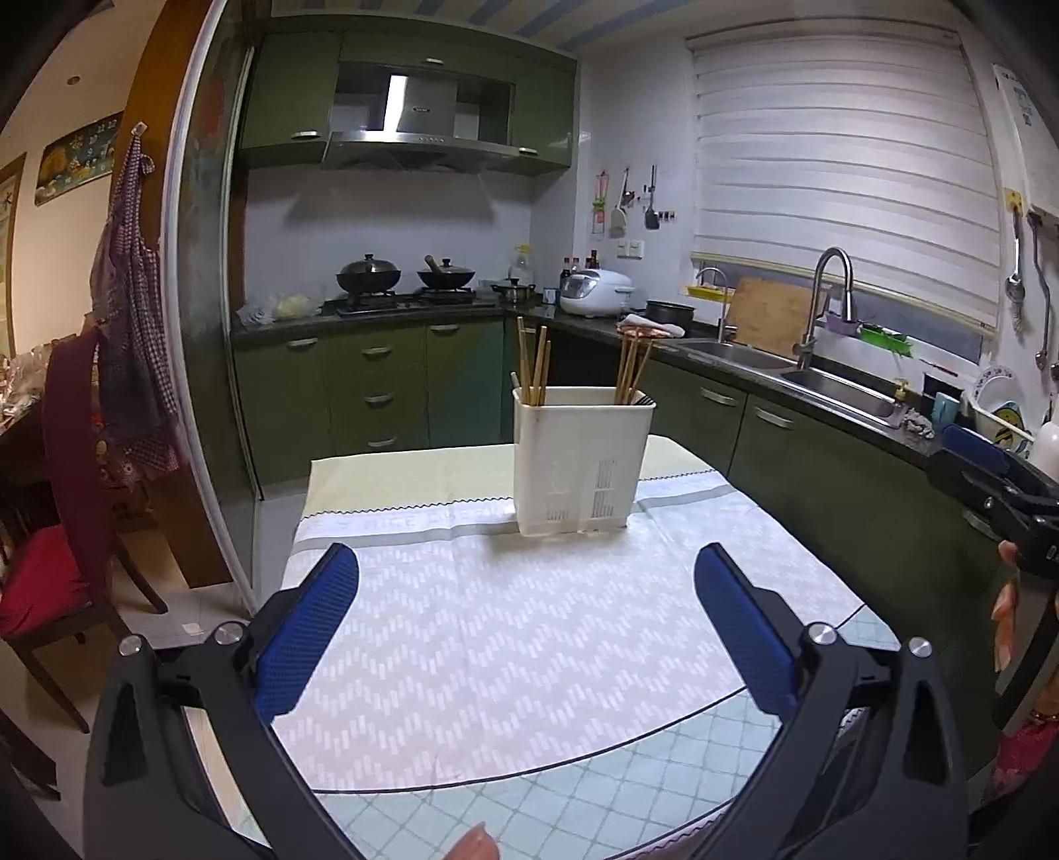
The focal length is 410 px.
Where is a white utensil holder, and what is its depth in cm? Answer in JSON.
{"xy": [579, 446], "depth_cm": 41.3}
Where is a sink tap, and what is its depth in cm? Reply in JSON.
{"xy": [803, 350], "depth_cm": 108.4}
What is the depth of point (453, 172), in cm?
200.8
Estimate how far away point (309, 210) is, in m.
1.69
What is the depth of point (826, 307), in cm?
116.5
